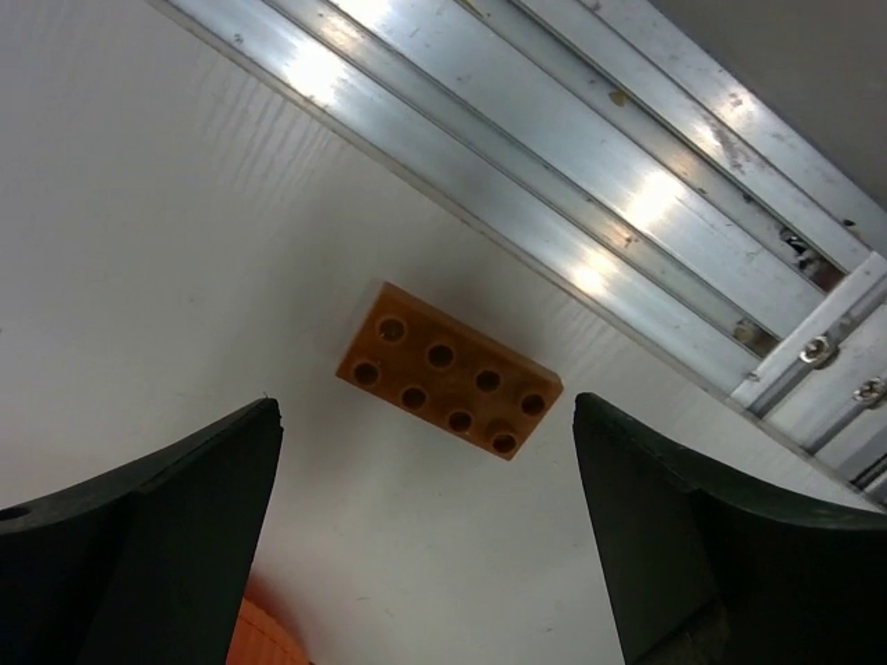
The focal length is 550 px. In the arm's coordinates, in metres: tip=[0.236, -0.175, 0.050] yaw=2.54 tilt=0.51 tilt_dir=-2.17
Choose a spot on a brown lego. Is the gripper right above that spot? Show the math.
Brown lego: pixel (410, 356)
Going straight down, the gripper lands at: (428, 384)
Gap right in the image: about -0.005 m
Gap up in the image: about 0.009 m
Image right, in the arm's axes = (cos(yaw), sin(yaw)) = (cos(2.54), sin(2.54)) = (-0.824, 0.566)
Image up, in the arm's axes = (-sin(yaw), cos(yaw)) = (-0.566, -0.824)
Move = gap right * image right + gap up * image up = -0.005 * (-0.824, 0.566) + 0.009 * (-0.566, -0.824) = (-0.001, -0.010) m
Goal = tip + move = (0.236, -0.175) + (-0.001, -0.010) = (0.235, -0.185) m
Distance to move = sqrt((-0.001)^2 + (-0.010)^2) = 0.010 m
Lined up (within 0.02 m)? 0.010 < 0.02, so yes
